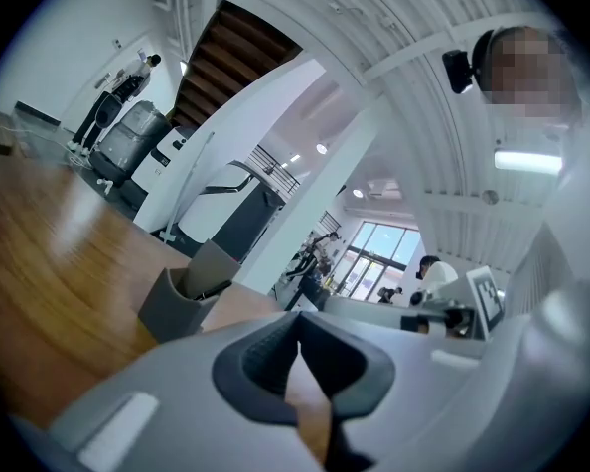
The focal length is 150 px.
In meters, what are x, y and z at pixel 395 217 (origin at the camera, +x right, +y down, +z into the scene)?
(4.390, -0.829, 5.811)

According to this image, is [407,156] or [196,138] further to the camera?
[407,156]

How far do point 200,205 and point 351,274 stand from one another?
671.2cm

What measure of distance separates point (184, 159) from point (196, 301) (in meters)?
1.086

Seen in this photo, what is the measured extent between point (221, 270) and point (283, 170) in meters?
6.786

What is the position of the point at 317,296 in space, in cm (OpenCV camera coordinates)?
(17.7, 47.9, 112.8)

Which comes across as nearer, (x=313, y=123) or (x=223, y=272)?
(x=223, y=272)

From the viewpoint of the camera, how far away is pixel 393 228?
6172mm

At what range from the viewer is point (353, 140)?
42.80 inches

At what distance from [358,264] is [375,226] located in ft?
7.080

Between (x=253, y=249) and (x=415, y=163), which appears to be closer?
(x=253, y=249)

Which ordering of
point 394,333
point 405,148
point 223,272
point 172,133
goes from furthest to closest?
point 405,148, point 172,133, point 223,272, point 394,333

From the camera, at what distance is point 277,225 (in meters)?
1.034

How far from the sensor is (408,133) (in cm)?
133.0

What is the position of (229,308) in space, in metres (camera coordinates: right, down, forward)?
(-0.179, 0.200, 0.370)

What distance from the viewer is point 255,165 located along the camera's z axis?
18.935ft

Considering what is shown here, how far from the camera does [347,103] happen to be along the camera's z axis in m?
3.605

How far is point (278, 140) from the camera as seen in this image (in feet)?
18.970

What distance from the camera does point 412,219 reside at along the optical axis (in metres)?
5.171

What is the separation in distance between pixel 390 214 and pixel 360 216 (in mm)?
1667

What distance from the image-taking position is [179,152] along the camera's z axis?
2.589 feet

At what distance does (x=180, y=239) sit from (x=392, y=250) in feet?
22.794

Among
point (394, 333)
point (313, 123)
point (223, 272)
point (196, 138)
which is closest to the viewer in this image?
point (394, 333)
